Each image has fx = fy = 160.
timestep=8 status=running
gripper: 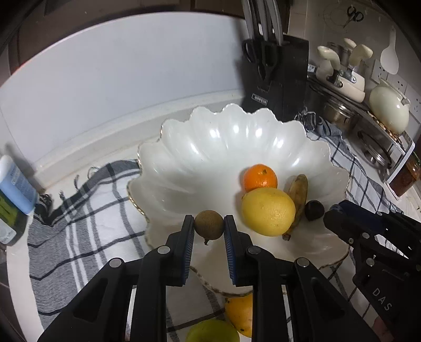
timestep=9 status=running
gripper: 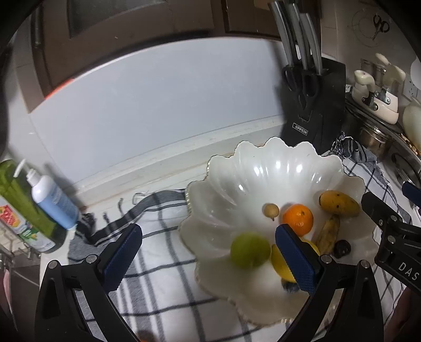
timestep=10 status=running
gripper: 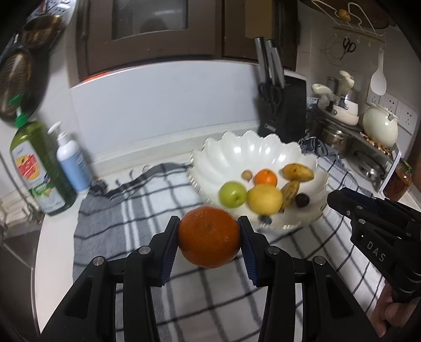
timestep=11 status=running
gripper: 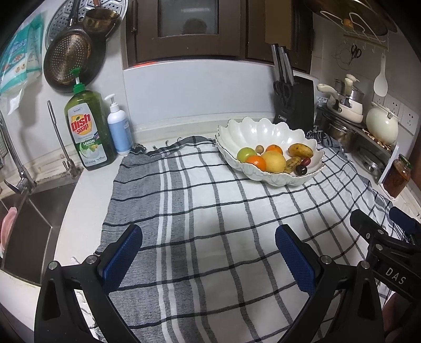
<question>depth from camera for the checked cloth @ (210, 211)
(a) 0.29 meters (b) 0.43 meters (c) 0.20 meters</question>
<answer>(a)</answer>
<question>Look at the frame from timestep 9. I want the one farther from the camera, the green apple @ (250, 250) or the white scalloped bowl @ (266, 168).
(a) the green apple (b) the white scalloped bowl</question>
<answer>(b)</answer>
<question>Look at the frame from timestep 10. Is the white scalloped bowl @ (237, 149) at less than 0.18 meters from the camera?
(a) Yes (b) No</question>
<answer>(b)</answer>
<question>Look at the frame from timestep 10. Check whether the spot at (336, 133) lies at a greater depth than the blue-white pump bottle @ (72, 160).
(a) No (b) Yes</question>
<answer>(b)</answer>
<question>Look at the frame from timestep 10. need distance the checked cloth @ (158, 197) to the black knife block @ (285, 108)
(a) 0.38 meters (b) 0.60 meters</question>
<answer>(a)</answer>
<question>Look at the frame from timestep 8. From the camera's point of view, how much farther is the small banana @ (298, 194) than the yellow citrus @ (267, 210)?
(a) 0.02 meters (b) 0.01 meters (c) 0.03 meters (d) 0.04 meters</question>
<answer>(d)</answer>
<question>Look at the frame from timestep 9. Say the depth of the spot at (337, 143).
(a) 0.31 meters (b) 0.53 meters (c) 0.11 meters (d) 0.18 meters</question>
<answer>(a)</answer>
